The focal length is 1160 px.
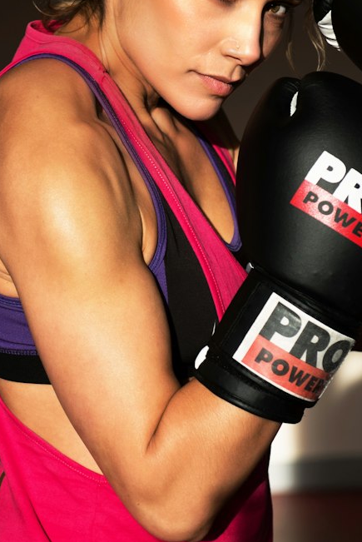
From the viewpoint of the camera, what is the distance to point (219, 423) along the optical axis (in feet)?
3.29

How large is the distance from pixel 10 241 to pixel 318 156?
292mm

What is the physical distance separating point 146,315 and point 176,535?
0.65ft

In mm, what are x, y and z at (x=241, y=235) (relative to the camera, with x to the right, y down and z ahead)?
(60, -35, 1154)

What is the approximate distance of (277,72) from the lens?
4.53 m

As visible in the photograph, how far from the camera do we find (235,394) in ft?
3.34

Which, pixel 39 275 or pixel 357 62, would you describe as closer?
pixel 39 275

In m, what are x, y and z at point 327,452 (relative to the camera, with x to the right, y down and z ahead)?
(0.60, 0.74, 4.71)

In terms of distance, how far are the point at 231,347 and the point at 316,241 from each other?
0.41 feet

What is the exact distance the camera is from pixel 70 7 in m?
1.31

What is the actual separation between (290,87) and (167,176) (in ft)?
0.51

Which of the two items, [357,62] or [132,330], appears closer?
[132,330]

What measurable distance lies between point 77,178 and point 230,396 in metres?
0.23

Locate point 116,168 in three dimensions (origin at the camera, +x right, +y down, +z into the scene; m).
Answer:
(-0.06, -0.09, 1.06)

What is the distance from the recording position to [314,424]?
4.69 metres

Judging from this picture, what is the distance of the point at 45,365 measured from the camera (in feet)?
3.36

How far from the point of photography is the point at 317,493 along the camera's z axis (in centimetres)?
468

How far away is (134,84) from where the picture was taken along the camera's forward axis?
1.30 meters

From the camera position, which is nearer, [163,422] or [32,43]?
[163,422]

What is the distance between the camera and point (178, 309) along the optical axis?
1.16 meters

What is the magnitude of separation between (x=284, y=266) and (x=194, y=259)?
0.14 m
